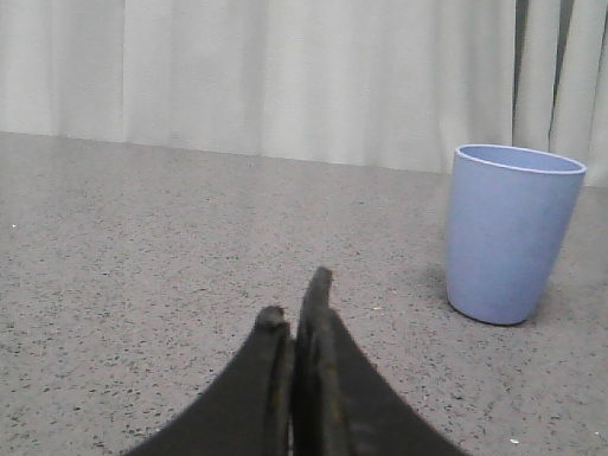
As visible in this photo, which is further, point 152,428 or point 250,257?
point 250,257

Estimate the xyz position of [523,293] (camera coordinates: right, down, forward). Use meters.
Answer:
(0.137, 0.041, 0.366)

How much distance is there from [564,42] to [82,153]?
624mm

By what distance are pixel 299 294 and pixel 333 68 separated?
44.0cm

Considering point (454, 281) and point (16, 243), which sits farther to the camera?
point (16, 243)

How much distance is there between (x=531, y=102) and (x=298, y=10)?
327 mm

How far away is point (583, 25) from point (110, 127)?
0.62m

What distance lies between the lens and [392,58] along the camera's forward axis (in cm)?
74.5

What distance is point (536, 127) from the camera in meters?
0.77

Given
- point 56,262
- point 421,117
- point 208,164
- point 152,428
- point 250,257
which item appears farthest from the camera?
point 421,117

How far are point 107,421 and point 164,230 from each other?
0.805 feet

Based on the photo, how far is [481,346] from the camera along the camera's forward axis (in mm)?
350

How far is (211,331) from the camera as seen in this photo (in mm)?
335

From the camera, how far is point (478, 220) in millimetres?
356

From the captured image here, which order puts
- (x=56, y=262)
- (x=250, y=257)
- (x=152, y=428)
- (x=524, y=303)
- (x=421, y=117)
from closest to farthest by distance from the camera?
(x=152, y=428) → (x=524, y=303) → (x=56, y=262) → (x=250, y=257) → (x=421, y=117)

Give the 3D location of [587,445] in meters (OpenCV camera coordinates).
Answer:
(0.130, 0.100, 0.271)

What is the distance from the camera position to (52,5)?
2.349ft

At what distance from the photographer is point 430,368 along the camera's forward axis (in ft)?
1.05

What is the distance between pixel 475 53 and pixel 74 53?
50.9cm

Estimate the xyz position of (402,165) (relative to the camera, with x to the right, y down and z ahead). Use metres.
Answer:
(0.135, -0.086, 0.795)

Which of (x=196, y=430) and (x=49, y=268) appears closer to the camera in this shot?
(x=196, y=430)

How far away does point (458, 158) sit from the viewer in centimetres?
36.5

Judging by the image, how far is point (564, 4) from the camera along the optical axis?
73.7 centimetres
